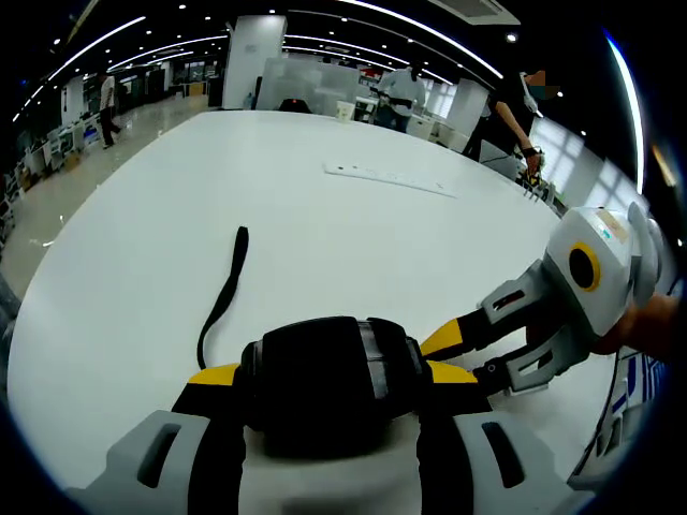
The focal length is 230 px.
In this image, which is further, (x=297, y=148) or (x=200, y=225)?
(x=297, y=148)

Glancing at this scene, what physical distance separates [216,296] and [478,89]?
6.778m

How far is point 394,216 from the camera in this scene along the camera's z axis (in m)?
0.327

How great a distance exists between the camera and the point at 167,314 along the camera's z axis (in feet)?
0.494

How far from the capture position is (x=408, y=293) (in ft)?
0.739

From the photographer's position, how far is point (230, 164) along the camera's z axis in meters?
0.351

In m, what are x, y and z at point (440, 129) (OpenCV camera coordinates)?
(2.528, -3.250, 4.514)

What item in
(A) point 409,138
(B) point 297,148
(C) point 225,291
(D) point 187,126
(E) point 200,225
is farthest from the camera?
(A) point 409,138

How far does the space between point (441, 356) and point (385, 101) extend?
2875mm

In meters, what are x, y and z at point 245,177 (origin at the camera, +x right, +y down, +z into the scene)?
(-0.149, -0.133, 0.325)

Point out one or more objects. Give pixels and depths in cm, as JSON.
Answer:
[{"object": "case", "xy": [322, 359], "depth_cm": 7.2}]

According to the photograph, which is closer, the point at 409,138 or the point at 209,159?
the point at 209,159

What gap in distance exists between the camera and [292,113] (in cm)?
78.4

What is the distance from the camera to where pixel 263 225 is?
252 mm

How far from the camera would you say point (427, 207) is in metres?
0.382

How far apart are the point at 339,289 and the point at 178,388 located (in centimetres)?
16.6

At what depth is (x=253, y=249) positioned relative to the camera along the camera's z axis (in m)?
0.224

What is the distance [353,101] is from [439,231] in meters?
0.875
